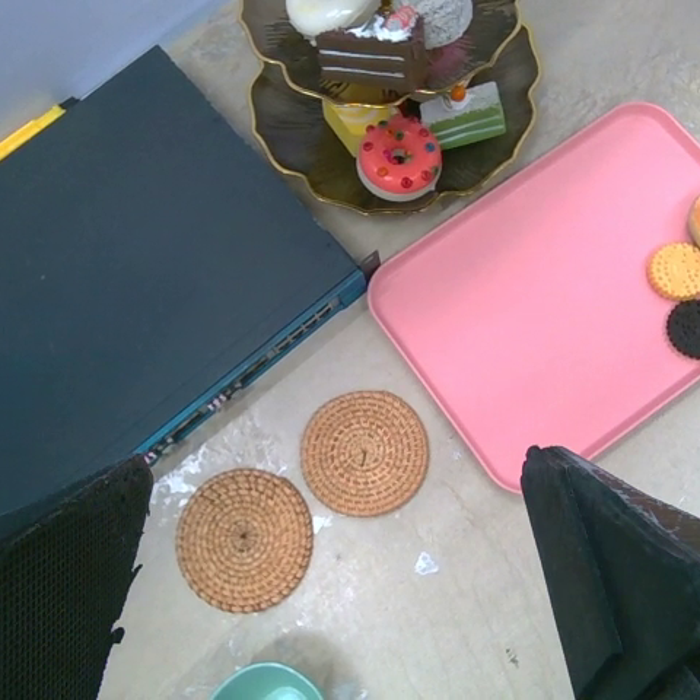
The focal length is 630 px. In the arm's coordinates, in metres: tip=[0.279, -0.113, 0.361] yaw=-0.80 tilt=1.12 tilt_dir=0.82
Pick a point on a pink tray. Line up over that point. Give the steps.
Pink tray: at (518, 309)
Going straight down, the gripper lands at: (411, 516)
Error right in the picture ≈ 0.090 m
Error up in the picture ≈ 0.161 m
Picture right, in the arm's axes = (cos(yaw), sin(yaw)) = (cos(-0.80), sin(-0.80)) = (0.697, -0.717)
Picture up, in the arm's axes = (-sin(yaw), cos(yaw)) = (0.717, 0.697)
Move = error right · picture right + error up · picture up = 0.090 · (0.697, -0.717) + 0.161 · (0.717, 0.697) = (0.178, 0.048) m
New position = tip + move = (0.279, -0.113) + (0.178, 0.048) = (0.457, -0.065) m
Length of the move = √(0.178² + 0.048²) = 0.184 m
Already lined up (within 0.02 m)? 0.184 ≥ 0.02, so no
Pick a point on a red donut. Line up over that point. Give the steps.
Red donut: at (398, 156)
Going straight down, the gripper lands at: (411, 516)
Error right in the picture ≈ -0.003 m
Error up in the picture ≈ 0.275 m
Picture right, in the arm's axes = (cos(yaw), sin(yaw)) = (cos(-0.80), sin(-0.80)) = (0.697, -0.717)
Picture up, in the arm's axes = (-sin(yaw), cos(yaw)) = (0.717, 0.697)
Move = error right · picture right + error up · picture up = -0.003 · (0.697, -0.717) + 0.275 · (0.717, 0.697) = (0.195, 0.194) m
New position = tip + move = (0.279, -0.113) + (0.195, 0.194) = (0.474, 0.081) m
Length of the move = √(0.195² + 0.194²) = 0.275 m
Already lined up (within 0.02 m)? 0.275 ≥ 0.02, so no
